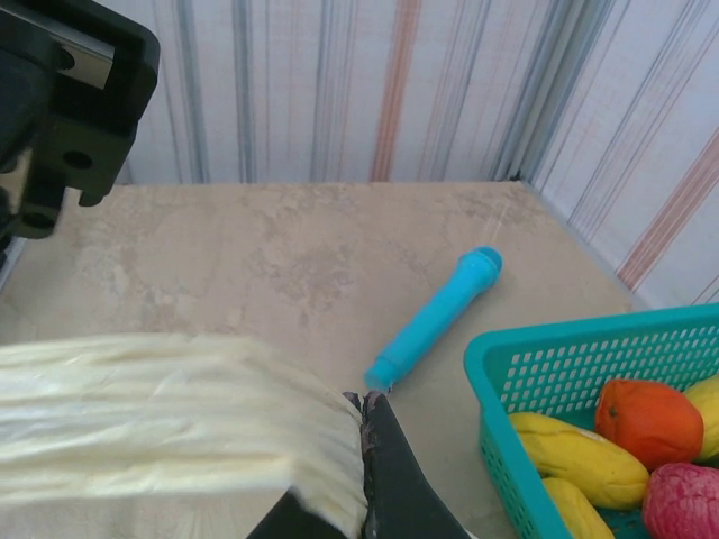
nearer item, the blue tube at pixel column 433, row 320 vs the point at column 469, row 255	blue tube at pixel column 433, row 320
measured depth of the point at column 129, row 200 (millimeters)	586
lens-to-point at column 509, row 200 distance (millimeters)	709
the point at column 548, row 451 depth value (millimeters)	333
